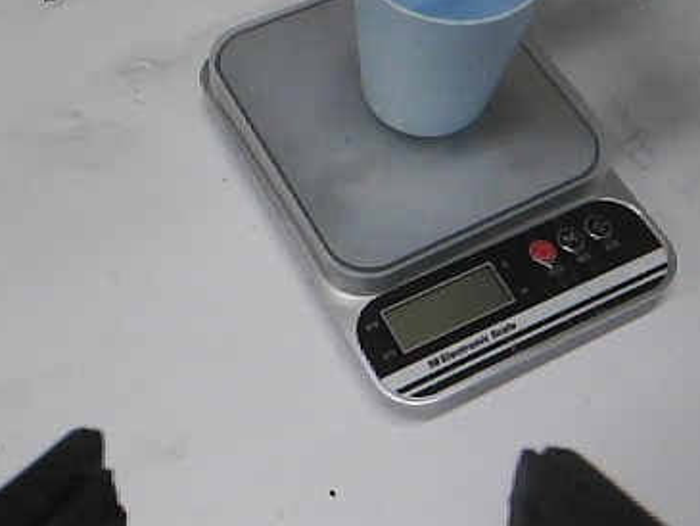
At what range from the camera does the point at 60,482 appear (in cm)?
10.0

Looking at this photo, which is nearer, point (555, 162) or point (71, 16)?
point (555, 162)

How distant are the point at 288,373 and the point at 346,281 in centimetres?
4.7

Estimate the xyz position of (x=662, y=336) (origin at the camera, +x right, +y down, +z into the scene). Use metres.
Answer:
(0.136, 0.032, 0.414)

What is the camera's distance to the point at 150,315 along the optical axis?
406mm

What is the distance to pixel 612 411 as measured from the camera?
39.6cm

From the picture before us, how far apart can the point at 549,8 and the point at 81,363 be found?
0.304 m

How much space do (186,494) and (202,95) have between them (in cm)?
20.1

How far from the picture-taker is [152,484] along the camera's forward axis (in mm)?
369

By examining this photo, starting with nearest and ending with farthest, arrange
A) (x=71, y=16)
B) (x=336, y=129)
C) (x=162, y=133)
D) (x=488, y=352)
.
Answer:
(x=488, y=352) → (x=336, y=129) → (x=162, y=133) → (x=71, y=16)

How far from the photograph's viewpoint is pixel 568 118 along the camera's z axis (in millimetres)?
426

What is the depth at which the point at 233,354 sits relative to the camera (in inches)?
15.70

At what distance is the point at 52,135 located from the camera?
0.450 metres

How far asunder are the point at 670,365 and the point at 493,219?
3.91 inches

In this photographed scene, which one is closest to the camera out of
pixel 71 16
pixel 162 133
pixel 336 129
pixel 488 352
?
pixel 488 352

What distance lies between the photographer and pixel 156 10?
1.616 feet

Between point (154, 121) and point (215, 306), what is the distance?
0.106 metres

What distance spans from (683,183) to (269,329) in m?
0.211

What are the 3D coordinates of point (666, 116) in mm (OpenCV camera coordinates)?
(157, -73, 476)

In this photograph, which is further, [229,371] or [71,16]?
[71,16]

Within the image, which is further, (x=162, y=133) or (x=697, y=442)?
(x=162, y=133)

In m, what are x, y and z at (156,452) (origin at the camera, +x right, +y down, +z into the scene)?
(-0.078, 0.076, 0.376)

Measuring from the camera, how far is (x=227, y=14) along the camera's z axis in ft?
1.622
